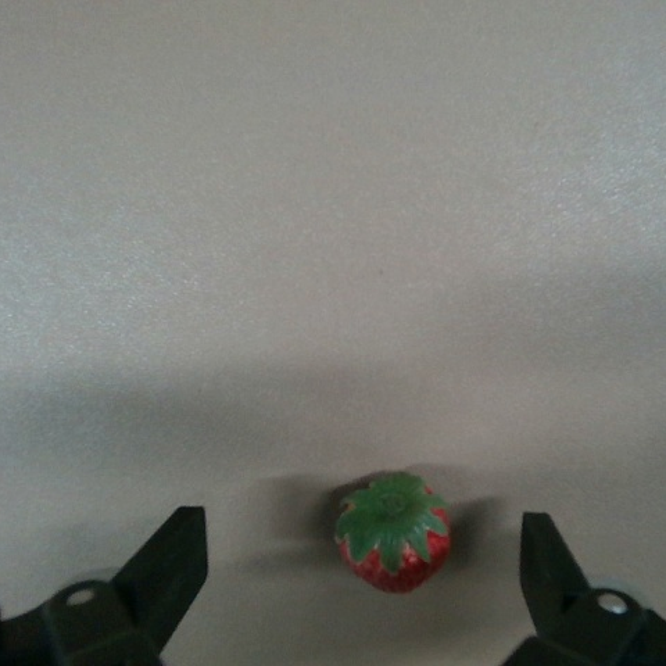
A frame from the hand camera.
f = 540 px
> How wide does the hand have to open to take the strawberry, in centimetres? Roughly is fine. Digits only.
3
